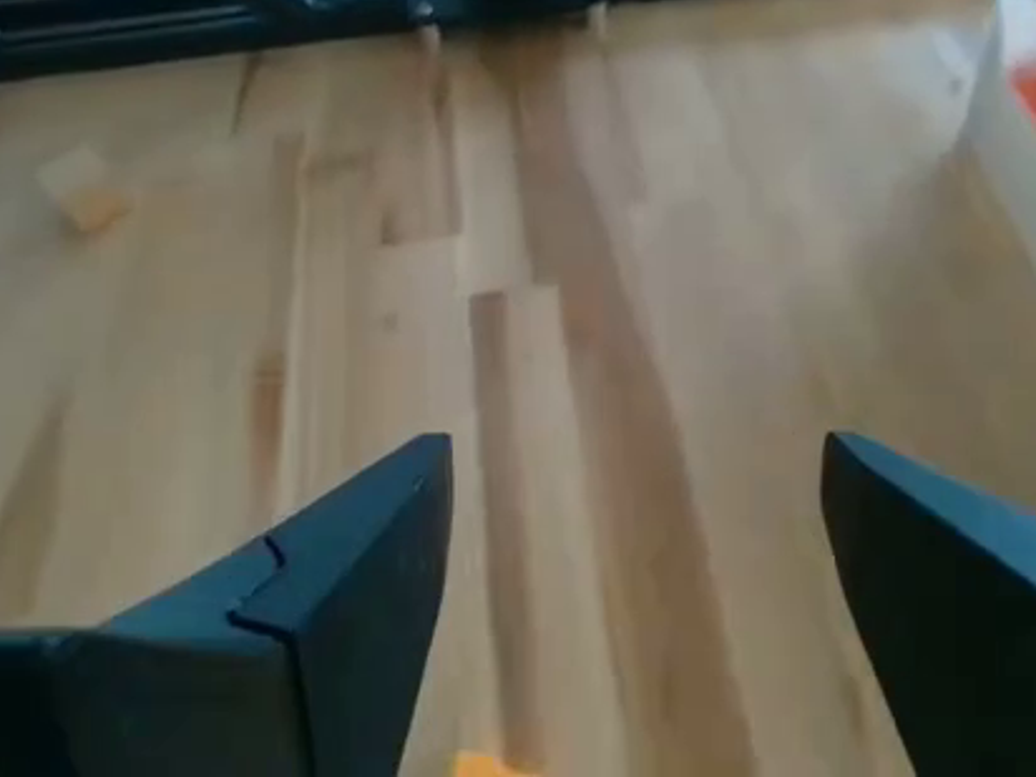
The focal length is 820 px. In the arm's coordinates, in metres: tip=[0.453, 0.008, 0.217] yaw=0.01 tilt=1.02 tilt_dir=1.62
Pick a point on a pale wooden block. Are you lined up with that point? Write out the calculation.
Pale wooden block: pixel (76, 177)
Spot straight below the gripper: (632, 768)
Error right in the image: about -0.281 m
Error up in the image: about 0.271 m
Image right, in the arm's axes = (cos(yaw), sin(yaw)) = (cos(0.01), sin(0.01)) = (1.000, 0.010)
Image up, in the arm's axes = (-sin(yaw), cos(yaw)) = (-0.010, 1.000)
Move = error right * image right + error up * image up = -0.281 * (1.000, 0.010) + 0.271 * (-0.010, 1.000) = (-0.284, 0.268) m
Goal = tip + move = (0.453, 0.008) + (-0.284, 0.268) = (0.169, 0.276) m
Distance to move = sqrt((-0.284)^2 + 0.268^2) = 0.390 m
Lined up (within 0.02 m)? 0.390 >= 0.02, so no
